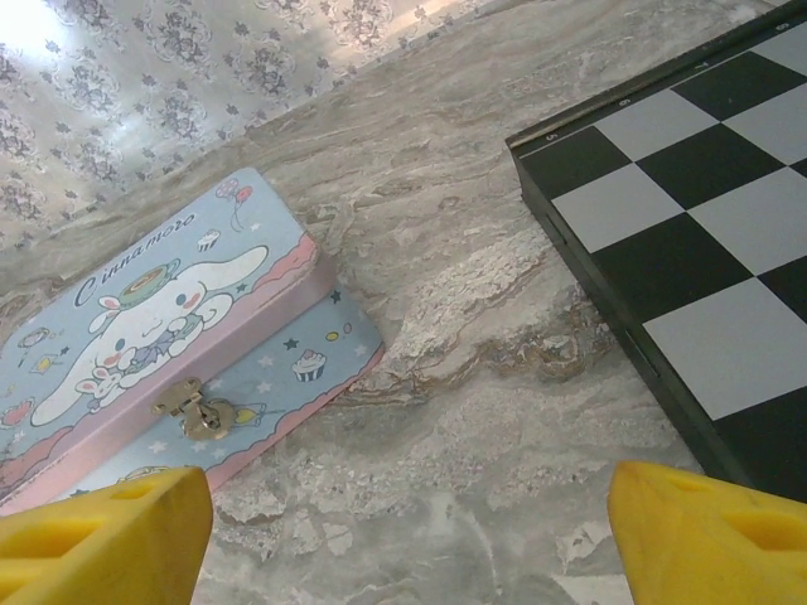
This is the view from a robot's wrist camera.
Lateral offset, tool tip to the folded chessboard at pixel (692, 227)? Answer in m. For the folded chessboard at pixel (692, 227): 0.109 meters right.
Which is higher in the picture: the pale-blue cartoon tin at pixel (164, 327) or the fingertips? In the picture, the pale-blue cartoon tin at pixel (164, 327) appears higher than the fingertips.
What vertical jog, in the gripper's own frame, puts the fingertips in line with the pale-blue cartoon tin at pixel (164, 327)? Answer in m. For the arm to point straight at the pale-blue cartoon tin at pixel (164, 327), its up/down shift in the gripper's own frame is 0.034 meters down.
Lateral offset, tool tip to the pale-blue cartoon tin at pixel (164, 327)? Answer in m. For the pale-blue cartoon tin at pixel (164, 327): 0.111 meters left.
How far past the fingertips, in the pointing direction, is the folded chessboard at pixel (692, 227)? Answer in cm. Roughly 11.1 centimeters.
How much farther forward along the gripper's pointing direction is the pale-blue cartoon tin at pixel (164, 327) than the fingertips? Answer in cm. That'd be 12.9 centimeters.
